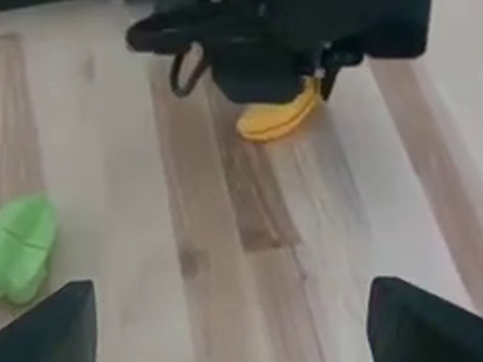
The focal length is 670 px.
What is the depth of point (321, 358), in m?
0.405
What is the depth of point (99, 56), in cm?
56.6
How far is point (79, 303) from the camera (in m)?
0.095
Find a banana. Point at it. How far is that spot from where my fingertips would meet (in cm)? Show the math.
Where the fingertips would meet: pixel (236, 303), depth ≈ 10.9 cm
Banana: pixel (282, 120), depth ≈ 49.5 cm
Ahead = object depth − fingertip depth = 49.5 − 10.9 = 38.6 cm
Right of the fingertips ≈ 7.1 cm
Down from the fingertips ≈ -7.0 cm
Straight-line distance = √(ahead² + right² + down²) = √(38.6² + 7.1² + (-7.0)²) = 39.9 cm
